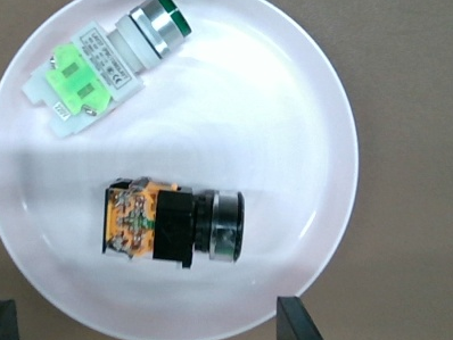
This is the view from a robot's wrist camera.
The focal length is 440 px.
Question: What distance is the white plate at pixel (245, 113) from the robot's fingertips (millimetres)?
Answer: 110 mm.

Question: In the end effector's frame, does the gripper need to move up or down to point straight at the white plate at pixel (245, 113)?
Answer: Up.

